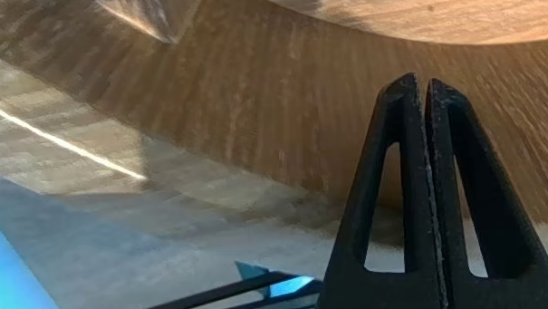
(1) Please tell me the depth of the spot at <485, 10> as seen from the camera.
Solution: approximately 7.5 inches
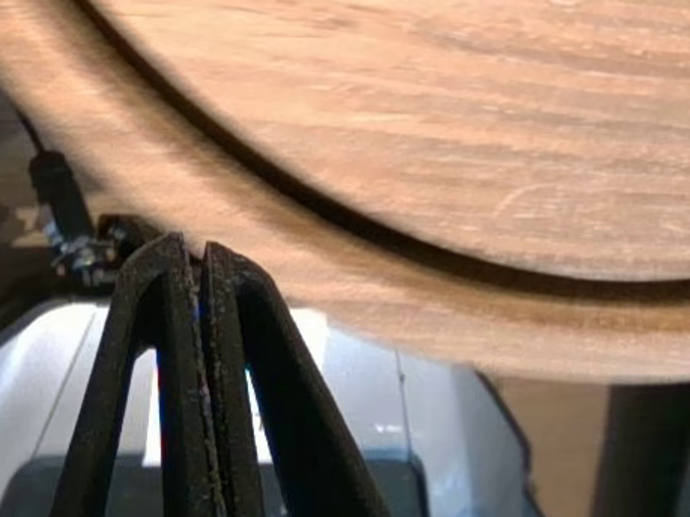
(2) Please tell me the depth of the spot at <77, 33> as seen from the camera.
Solution: approximately 6.6 inches
